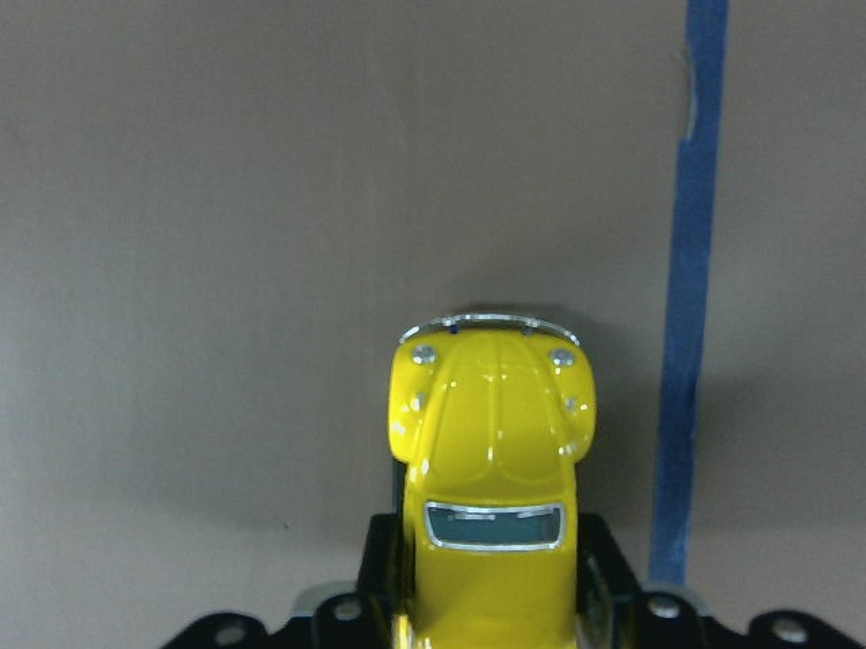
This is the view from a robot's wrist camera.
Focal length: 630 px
**Question:** Hand frame: the yellow beetle car @ (491, 404)'s up/down offset from the tool axis?
**Answer:** 41 millimeters up.

